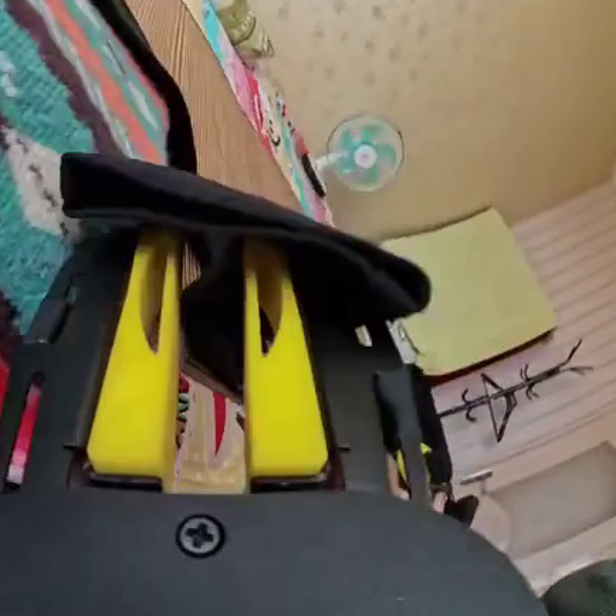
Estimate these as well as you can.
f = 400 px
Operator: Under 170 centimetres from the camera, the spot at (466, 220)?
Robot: nope
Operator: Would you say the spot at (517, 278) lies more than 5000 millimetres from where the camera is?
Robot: nope
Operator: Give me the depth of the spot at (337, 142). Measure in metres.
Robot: I'd say 1.759 metres.
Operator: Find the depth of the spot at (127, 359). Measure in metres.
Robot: Around 0.076 metres.
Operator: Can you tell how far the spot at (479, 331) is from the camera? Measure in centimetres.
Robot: That's 247.5 centimetres.
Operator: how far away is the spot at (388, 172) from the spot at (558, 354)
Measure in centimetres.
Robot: Roughly 186.2 centimetres.
